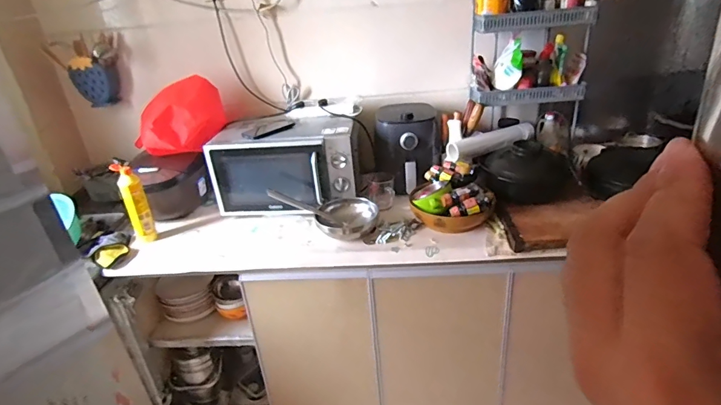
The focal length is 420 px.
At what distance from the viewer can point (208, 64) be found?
161.8 cm

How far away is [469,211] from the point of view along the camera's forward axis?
109.1 centimetres

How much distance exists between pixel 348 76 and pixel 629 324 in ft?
4.874

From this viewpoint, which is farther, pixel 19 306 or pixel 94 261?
pixel 94 261

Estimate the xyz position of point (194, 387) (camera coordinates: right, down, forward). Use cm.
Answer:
(-55.1, 61.4, 139.7)

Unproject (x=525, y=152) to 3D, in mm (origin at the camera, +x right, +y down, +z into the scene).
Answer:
(463, -141, 1177)

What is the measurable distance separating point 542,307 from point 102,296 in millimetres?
1242

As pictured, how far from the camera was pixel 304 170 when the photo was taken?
4.163 ft

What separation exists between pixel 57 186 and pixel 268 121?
77.1cm

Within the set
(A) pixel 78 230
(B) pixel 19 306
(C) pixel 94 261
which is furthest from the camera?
(A) pixel 78 230

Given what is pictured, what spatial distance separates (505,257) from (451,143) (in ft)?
1.234

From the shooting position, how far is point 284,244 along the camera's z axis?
1.217 metres

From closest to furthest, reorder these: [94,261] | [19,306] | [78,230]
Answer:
[19,306]
[94,261]
[78,230]

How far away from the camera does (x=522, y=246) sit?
1050 mm

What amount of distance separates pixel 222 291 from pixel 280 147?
1.750ft

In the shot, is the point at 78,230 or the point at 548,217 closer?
the point at 548,217

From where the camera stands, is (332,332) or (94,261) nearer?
(94,261)

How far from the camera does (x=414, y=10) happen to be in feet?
4.604

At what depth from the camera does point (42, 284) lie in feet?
3.637

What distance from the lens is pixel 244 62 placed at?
146.2cm

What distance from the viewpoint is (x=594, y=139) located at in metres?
1.510

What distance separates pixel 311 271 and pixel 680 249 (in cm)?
105.9

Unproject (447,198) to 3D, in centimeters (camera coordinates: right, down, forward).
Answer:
(23.3, -1.1, 112.7)
